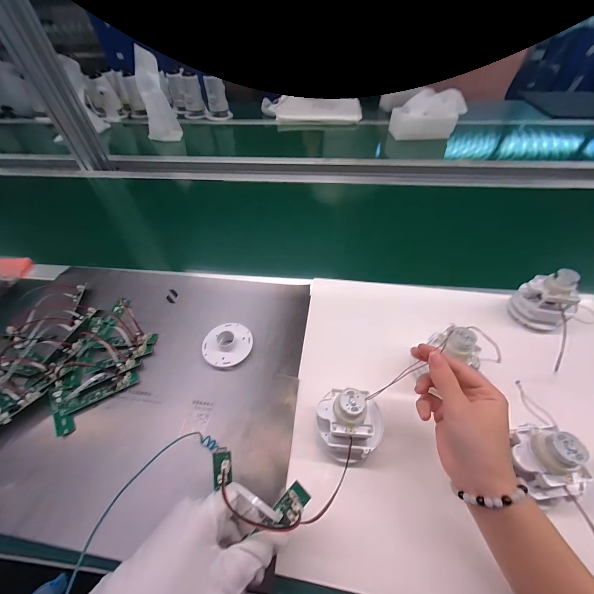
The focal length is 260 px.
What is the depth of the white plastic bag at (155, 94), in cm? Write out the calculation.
Endpoints: (144, 49), (167, 142)
Real size ~ 37.7 cm
Size in the image = sqrt((167 - 144)**2 + (142 - 49)**2) = 96 px
Distance from the camera = focal length * real size / size in the image = 260 * 37.7 / 96 = 102.1 cm
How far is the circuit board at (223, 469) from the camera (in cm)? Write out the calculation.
Endpoints: (218, 448), (220, 488)
Real size ~ 3.6 cm
Size in the image = sqrt((220 - 218)**2 + (488 - 448)**2) = 40 px
Distance from the camera = focal length * real size / size in the image = 260 * 3.6 / 40 = 23.4 cm
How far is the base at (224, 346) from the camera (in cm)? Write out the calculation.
Endpoints: (201, 346), (252, 346)
Real size ~ 7.4 cm
Size in the image = 252 - 201 = 51 px
Distance from the camera = focal length * real size / size in the image = 260 * 7.4 / 51 = 37.7 cm
